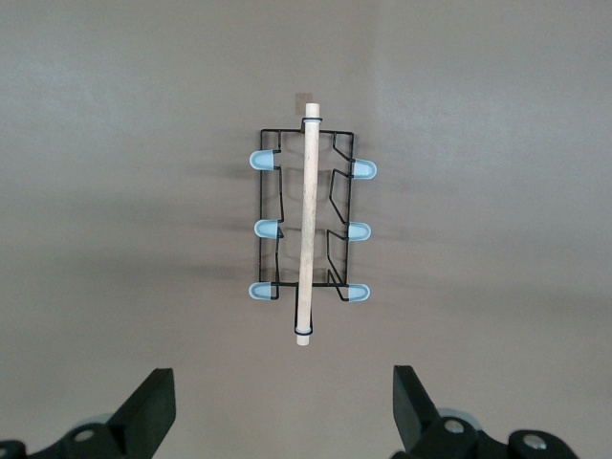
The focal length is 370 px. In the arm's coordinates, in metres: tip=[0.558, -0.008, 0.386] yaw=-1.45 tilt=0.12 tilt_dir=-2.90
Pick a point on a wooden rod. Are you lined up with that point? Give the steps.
Wooden rod: at (304, 223)
Going straight down, the gripper lands at: (297, 220)
Offset right in the picture ~ 0.009 m
Offset up in the picture ~ 0.027 m
Picture right, in the arm's axes = (cos(yaw), sin(yaw)) = (cos(-1.45), sin(-1.45)) = (0.121, -0.993)
Picture up, in the arm's axes = (-sin(yaw), cos(yaw)) = (0.993, 0.121)
Move = offset right * picture right + offset up * picture up = 0.009 * (0.121, -0.993) + 0.027 * (0.993, 0.121) = (0.028, -0.006) m
Target = tip + move = (0.558, -0.008) + (0.028, -0.006) = (0.586, -0.014) m
Distance to move = sqrt(0.028**2 + (-0.006)**2) = 0.029 m
Lined up (within 0.02 m)? 0.029 >= 0.02, so no
